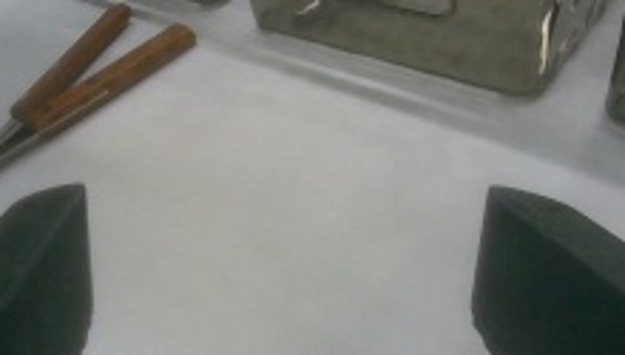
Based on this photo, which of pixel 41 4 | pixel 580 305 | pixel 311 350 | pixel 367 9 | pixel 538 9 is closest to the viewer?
pixel 580 305

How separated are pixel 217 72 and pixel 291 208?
0.103 meters

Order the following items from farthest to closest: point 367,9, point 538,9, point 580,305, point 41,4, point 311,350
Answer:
point 41,4
point 367,9
point 538,9
point 311,350
point 580,305

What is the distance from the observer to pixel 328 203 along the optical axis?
23.7cm

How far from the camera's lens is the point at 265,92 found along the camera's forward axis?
11.43 inches

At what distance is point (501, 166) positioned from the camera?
0.779 feet

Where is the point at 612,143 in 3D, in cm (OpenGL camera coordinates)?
(10.5, 1.2, -23.7)

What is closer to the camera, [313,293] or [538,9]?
[313,293]

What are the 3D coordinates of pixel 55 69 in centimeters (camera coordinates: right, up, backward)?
(-13.8, 5.8, -31.6)

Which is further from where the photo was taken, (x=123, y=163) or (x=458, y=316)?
(x=123, y=163)

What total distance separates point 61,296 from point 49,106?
0.770 feet

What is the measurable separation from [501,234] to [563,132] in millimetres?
162

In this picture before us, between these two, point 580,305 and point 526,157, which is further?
point 526,157

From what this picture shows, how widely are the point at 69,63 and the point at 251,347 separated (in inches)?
7.97

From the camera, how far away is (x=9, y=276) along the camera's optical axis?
0.222 feet

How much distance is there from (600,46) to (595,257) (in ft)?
0.716

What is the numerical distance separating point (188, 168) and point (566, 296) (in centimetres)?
19.9

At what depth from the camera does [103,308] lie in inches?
8.57

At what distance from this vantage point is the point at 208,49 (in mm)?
322

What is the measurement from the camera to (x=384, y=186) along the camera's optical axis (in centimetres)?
23.9

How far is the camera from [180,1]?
0.364 m

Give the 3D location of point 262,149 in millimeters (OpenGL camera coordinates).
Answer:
(-22, 12, -263)

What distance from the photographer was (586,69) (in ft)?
0.872
